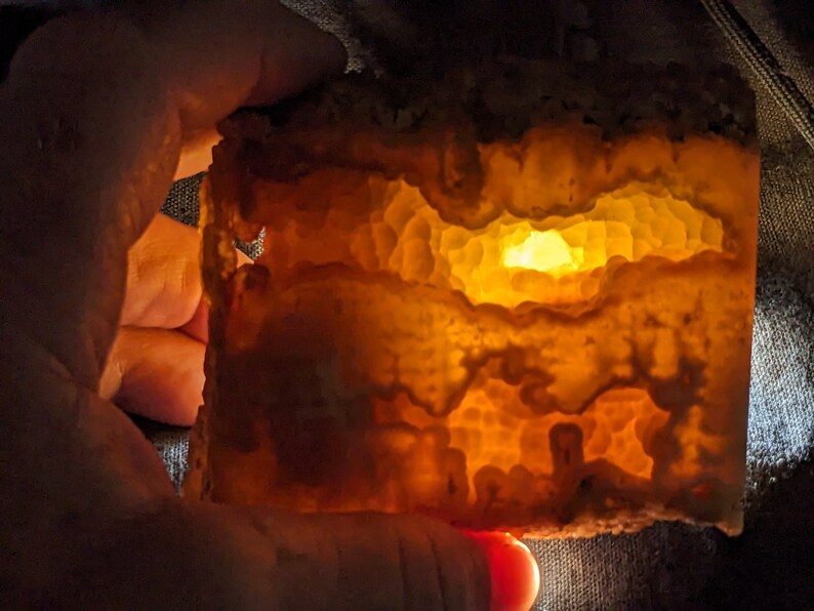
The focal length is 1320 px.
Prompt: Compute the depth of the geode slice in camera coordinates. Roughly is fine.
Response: approximately 0.23 m

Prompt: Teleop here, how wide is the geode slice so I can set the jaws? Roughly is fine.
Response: approximately 0.09 m

